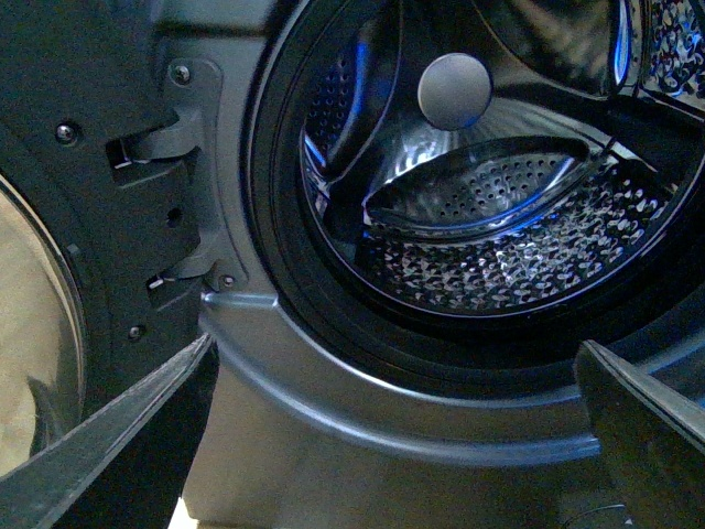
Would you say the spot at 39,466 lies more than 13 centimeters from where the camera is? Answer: no
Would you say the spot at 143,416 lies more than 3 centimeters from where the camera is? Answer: yes
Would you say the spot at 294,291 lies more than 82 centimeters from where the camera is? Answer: no
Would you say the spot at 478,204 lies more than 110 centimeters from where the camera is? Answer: no
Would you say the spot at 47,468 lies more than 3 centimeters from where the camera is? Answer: yes
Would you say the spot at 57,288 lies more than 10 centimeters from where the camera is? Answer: yes
